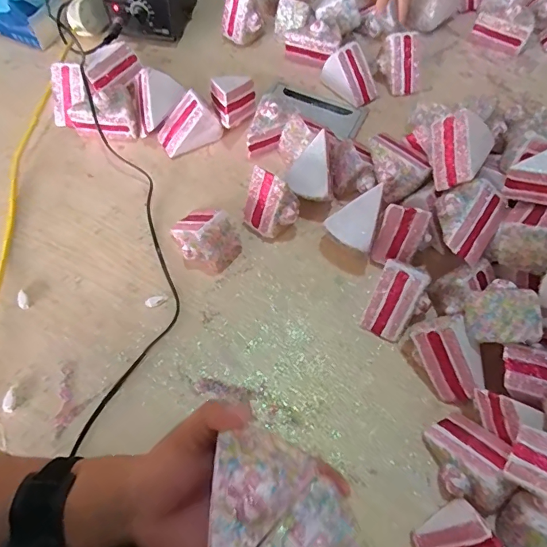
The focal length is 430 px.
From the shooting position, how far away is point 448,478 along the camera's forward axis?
1.400 feet

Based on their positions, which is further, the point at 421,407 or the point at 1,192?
the point at 1,192

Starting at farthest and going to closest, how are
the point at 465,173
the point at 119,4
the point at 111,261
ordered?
the point at 119,4, the point at 111,261, the point at 465,173

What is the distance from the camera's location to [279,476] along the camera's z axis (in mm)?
269

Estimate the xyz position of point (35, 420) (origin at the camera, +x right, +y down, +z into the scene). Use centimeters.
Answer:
(-25.5, 15.8, 46.7)

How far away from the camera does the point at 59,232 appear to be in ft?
1.883

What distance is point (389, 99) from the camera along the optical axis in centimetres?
69.1

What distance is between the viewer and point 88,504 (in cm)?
30.3

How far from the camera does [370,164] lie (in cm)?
57.1

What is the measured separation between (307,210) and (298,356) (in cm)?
20.2

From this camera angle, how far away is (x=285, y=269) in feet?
1.826

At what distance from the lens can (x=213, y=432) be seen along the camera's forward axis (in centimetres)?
28.5

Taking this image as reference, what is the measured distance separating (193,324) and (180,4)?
1.798ft

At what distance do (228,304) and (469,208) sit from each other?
0.975ft

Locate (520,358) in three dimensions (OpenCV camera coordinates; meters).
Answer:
(0.250, 0.086, 0.439)

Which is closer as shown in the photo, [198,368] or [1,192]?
[198,368]

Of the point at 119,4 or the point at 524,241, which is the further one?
the point at 119,4

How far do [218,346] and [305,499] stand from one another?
25.5 cm

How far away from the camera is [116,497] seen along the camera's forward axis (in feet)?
0.982

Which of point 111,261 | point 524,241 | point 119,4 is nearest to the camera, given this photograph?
point 524,241

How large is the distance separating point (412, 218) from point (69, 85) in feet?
1.696

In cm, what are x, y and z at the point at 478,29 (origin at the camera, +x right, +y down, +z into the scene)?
(35.3, -41.9, 74.7)

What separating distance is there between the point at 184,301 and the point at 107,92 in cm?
33.7
